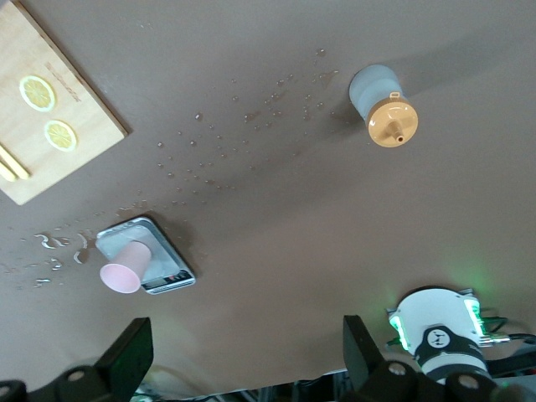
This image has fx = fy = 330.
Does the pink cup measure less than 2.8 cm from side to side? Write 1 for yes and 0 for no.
0
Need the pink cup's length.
10.0 cm
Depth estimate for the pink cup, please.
60.4 cm
